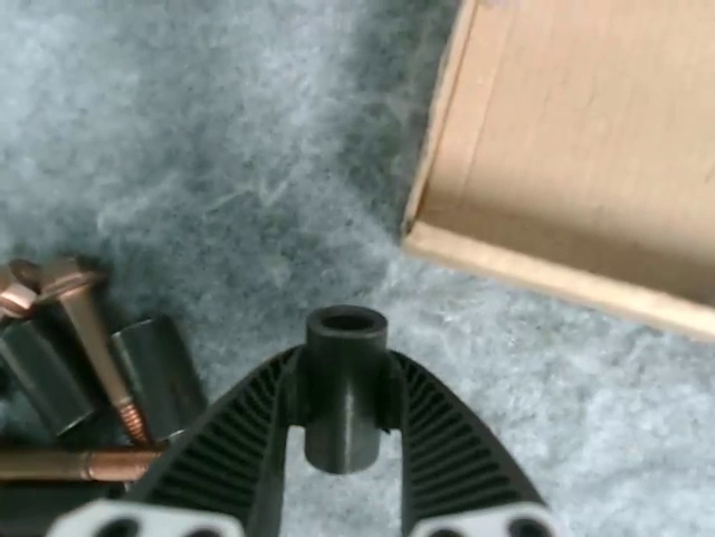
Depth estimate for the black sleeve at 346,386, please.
0.112 meters

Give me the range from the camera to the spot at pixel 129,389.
0.146 meters

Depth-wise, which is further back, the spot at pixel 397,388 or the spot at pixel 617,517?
the spot at pixel 617,517

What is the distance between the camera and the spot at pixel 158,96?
0.157 meters

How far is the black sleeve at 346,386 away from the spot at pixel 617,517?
0.093 meters

